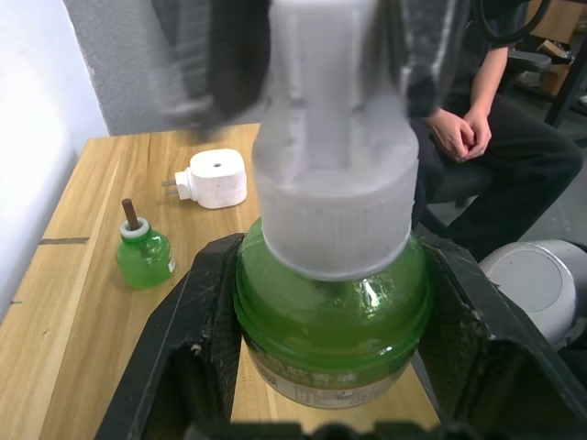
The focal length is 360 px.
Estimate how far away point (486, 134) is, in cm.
82.3
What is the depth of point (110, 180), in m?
0.440
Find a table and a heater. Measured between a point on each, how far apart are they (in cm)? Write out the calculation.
Table: pixel (83, 283), depth ≈ 30.3 cm
Heater: pixel (214, 179), depth ≈ 36.3 cm
Difference across the image ≈ 13.6 cm
Depth difference = 36.3 − 30.3 = 6.0 cm
Distance = √(difference across the image² + depth difference²) = √(13.6² + 6.0²) = 14.9 cm
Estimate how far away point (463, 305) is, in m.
0.063
